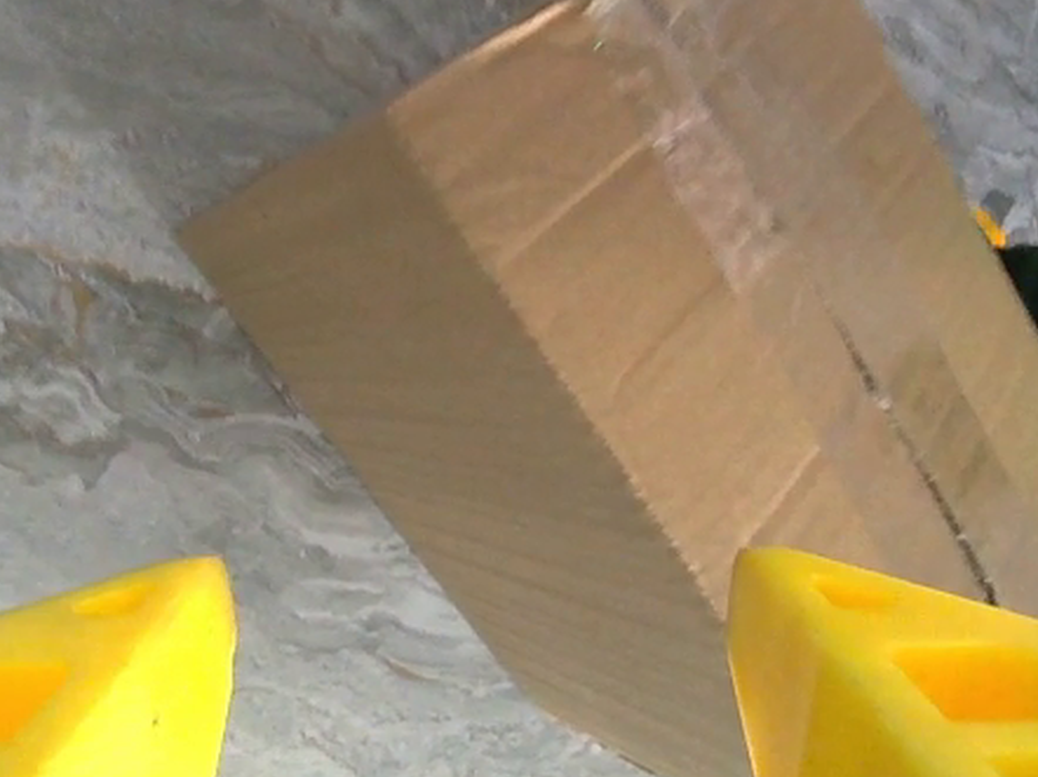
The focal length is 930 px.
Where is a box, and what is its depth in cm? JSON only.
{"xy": [642, 301], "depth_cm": 18.3}
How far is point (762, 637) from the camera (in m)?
0.082
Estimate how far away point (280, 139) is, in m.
0.325
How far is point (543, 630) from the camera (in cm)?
27.6
